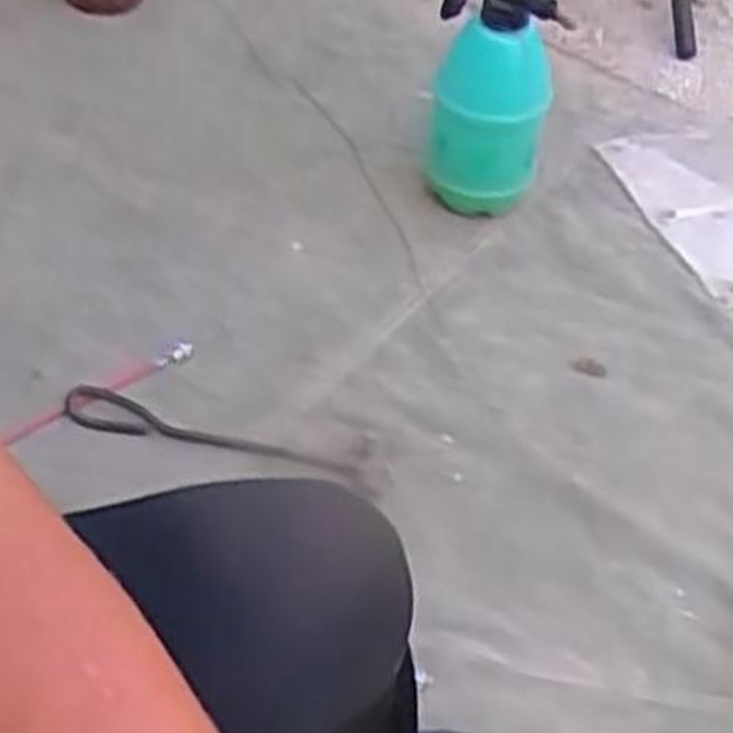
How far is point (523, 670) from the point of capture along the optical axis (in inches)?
38.24

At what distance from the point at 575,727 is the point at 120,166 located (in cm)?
81.2

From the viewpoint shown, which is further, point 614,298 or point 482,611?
point 614,298

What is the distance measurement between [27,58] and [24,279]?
1.130ft

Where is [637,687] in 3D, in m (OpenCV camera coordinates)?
(0.226, 0.267, 0.974)

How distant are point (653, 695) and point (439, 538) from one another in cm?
22.5

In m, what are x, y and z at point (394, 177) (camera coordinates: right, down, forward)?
(0.032, -0.214, 1.370)

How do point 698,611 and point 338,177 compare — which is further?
point 338,177

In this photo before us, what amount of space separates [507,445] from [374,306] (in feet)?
0.73

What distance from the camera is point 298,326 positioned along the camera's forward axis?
122.5cm

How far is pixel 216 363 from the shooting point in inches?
47.12

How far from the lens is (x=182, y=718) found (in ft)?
1.08

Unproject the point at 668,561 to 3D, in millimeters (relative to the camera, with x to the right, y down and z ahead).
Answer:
(271, 175, 1057)

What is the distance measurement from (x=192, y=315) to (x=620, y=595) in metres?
0.50

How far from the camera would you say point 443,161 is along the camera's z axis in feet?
4.36

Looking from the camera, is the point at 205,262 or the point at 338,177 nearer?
the point at 205,262

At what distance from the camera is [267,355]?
1.19m

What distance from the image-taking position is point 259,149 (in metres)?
1.47

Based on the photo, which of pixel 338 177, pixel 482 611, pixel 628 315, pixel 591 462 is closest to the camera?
pixel 482 611

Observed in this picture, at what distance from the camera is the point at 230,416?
112.6cm

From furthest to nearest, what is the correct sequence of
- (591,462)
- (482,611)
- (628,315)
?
(628,315), (591,462), (482,611)

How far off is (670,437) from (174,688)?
902 millimetres

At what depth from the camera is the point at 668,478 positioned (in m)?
1.13
